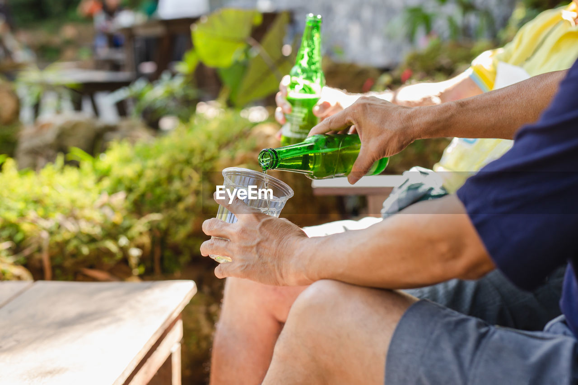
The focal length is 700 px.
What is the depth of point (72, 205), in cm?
162.1
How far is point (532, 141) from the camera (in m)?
0.707
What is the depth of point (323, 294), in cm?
80.3
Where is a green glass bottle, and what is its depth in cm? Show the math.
Location: (304, 84)
Edge pixels: (295, 142), (315, 16)
Span in pixels = √((315 - 295)² + (142 - 16)²) = 128 px
Actual span ≈ 20.6 cm
Distance = focal length · actual span / span in pixels = 700 · 20.6 / 128 = 112.7 cm
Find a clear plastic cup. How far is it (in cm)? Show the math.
Location: (261, 204)
Edge pixels: (210, 255), (275, 177)
Span in pixels = √((275 - 210)² + (255 - 177)²) = 102 px
Actual span ≈ 12.7 cm
Distance = focal length · actual span / span in pixels = 700 · 12.7 / 102 = 87.2 cm
